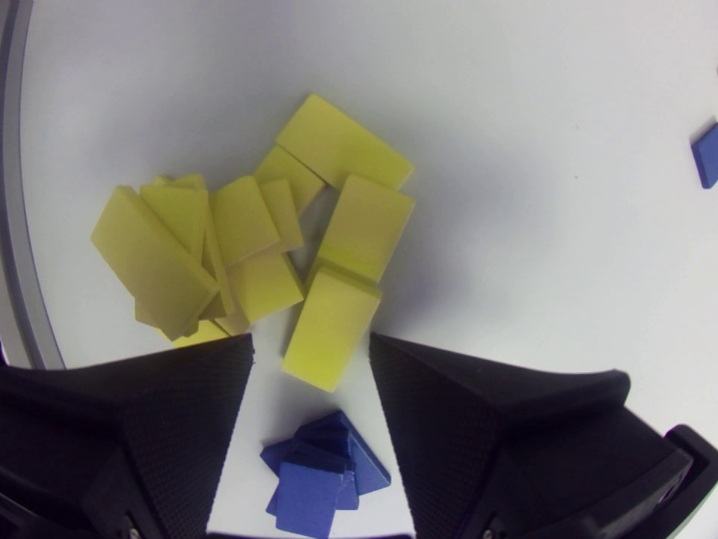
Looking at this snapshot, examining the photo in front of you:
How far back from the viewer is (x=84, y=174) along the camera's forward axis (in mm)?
118

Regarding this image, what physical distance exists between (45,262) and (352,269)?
0.560 feet

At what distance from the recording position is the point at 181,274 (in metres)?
0.081

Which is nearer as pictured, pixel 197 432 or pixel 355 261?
pixel 197 432

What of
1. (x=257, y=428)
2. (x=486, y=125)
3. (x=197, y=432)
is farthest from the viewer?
(x=257, y=428)

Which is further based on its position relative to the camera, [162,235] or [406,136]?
[406,136]

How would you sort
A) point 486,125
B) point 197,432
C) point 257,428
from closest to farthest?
point 197,432, point 486,125, point 257,428

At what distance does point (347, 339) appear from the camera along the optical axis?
0.354ft

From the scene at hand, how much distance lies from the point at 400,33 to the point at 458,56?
22mm

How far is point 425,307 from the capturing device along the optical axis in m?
0.115

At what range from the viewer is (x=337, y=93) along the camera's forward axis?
0.105 meters

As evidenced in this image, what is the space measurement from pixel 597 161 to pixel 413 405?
0.107 metres

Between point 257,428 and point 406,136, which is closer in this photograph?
point 406,136

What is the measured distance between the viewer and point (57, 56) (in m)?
0.109

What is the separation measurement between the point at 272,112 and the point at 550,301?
12.0cm

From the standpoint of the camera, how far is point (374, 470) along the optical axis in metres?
0.121

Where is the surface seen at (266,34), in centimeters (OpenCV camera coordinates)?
(-3.2, -8.8, 10.3)

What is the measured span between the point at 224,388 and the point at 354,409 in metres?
0.049

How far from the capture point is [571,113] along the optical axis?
98 mm

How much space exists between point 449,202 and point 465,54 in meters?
0.054

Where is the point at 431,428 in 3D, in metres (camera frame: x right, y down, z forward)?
(0.020, 0.042, 0.083)

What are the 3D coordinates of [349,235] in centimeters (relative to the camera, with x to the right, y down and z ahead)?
(-0.3, -1.0, 10.4)

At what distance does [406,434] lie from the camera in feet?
0.328
